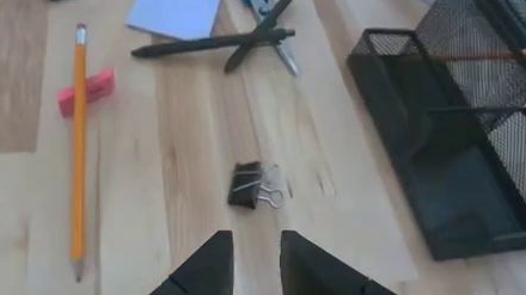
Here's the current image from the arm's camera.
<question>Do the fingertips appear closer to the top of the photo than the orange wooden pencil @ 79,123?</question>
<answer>No</answer>
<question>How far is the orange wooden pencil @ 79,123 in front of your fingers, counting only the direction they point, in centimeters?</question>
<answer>Around 17 cm</answer>
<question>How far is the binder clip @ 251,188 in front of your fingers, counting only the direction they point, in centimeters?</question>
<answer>Around 16 cm</answer>
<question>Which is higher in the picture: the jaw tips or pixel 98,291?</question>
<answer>The jaw tips</answer>
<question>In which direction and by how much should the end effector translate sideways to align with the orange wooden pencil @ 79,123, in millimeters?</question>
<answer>107 mm left</answer>
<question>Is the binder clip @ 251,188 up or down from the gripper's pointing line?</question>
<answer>Down</answer>
